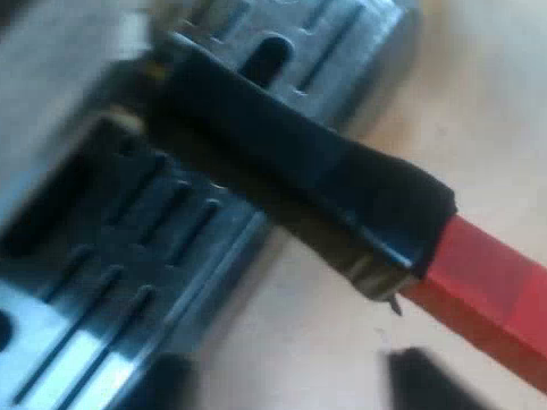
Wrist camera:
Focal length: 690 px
Looking at this photo, what's the depth of the worktop located at x=491, y=90? A rough figure will do. -> The worktop located at x=491, y=90 sits about 42 cm away.
If you measured straight from the spot at x=346, y=367 to the worktop located at x=491, y=90 with a ruler, what would you get? A rough figure will do. -> Roughly 19 cm.
Ranking the spot at x=494, y=70 and the spot at x=274, y=201 by distance from the camera, which comes out farther? -> My answer is the spot at x=494, y=70.
How far into the scene is the spot at x=14, y=125, counting from the camera? A rough figure will do. -> The camera is 10 cm from the spot at x=14, y=125.
